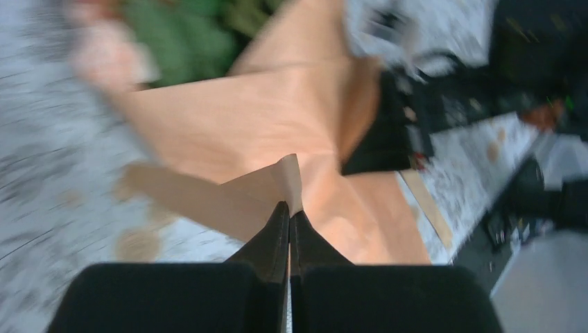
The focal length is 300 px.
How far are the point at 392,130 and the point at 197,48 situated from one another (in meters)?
0.197

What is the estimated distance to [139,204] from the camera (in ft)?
0.884

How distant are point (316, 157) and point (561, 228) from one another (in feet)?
1.431

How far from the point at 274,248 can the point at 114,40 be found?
0.211m

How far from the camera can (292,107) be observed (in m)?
0.286

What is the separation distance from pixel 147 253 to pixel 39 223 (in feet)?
0.280

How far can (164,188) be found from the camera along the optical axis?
0.835 ft

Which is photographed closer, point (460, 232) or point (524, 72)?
point (524, 72)

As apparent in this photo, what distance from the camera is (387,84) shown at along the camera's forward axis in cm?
27.7

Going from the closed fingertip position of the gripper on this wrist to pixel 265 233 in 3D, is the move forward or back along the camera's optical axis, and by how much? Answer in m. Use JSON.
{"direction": "back", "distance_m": 0.049}

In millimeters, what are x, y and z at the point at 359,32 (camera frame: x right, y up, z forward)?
(76, 163, 353)

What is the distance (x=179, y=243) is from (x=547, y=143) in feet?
2.393

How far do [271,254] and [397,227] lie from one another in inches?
12.01

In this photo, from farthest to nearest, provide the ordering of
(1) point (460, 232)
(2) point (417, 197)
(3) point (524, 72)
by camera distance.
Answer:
(1) point (460, 232) → (2) point (417, 197) → (3) point (524, 72)

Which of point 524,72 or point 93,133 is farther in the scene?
point 93,133

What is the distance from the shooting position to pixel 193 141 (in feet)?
0.841

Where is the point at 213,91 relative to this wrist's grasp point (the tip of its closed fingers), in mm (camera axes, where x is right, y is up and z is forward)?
(-65, 83, 95)

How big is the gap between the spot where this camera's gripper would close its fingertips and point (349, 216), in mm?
207

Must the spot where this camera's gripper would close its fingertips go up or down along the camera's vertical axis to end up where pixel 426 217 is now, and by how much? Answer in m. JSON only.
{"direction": "down", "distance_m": 0.053}

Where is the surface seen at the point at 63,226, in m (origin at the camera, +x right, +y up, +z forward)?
(-0.192, -0.047, 0.243)

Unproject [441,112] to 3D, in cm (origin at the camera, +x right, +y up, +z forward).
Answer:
(13.3, 5.2, 27.0)

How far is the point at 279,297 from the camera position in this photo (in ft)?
0.162

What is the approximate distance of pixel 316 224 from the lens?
32.1cm

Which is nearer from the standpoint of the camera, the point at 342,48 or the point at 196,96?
the point at 196,96

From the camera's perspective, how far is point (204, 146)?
0.261 metres

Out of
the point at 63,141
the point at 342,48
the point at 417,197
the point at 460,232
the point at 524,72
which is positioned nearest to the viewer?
the point at 524,72

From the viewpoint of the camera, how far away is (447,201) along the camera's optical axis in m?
0.467
